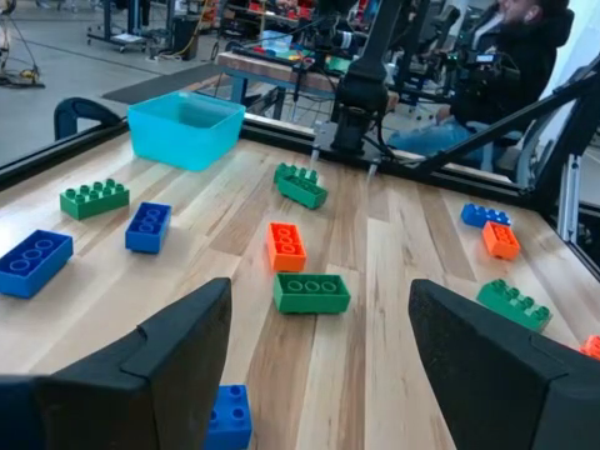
Work out whether point (581, 245) or point (66, 76) is the more distant one. -> Probably point (66, 76).
Does the camera see point (335, 296) at a greater distance than point (201, 23)? Reply YES or NO. -> NO
Measure the straight-line distance from point (483, 38) to point (581, 245). -> Just about 1.13 m.
Figure out the depth difference between point (139, 84) and the closer point (301, 164) -> Point (139, 84) is farther by 3.48 m.
Depth reading at point (483, 38)? -> 1.56 m, roughly.
